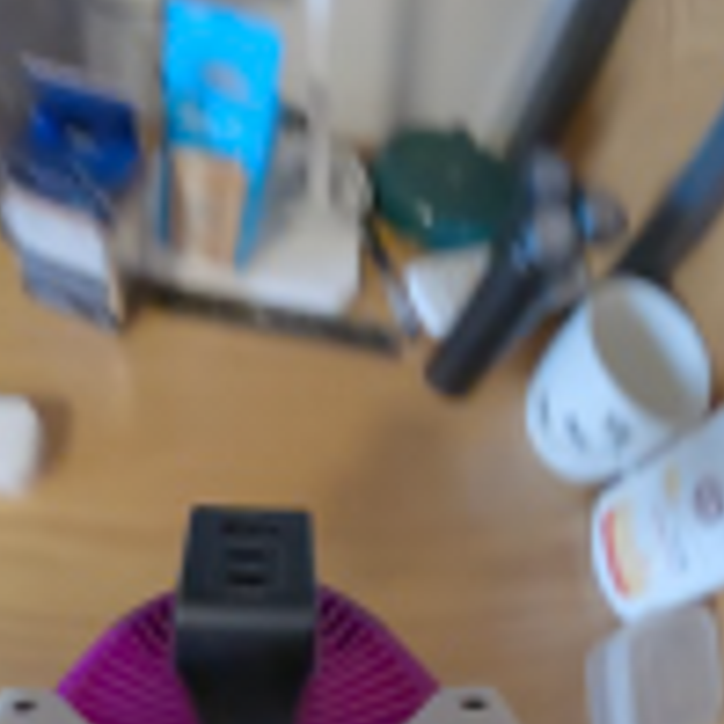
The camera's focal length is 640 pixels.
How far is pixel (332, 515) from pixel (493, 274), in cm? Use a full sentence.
The direct distance between pixel (332, 515) and pixel (493, 274) works out to 15 cm.
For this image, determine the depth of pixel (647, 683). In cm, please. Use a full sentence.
Pixel (647, 683) has a depth from the camera of 28 cm.
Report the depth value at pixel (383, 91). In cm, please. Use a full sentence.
Pixel (383, 91) is at a depth of 50 cm.
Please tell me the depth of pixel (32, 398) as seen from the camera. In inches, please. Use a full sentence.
In camera coordinates, pixel (32, 398) has a depth of 13 in.
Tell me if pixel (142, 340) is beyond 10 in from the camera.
yes
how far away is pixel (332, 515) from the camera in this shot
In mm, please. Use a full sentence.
Pixel (332, 515) is at a depth of 334 mm.
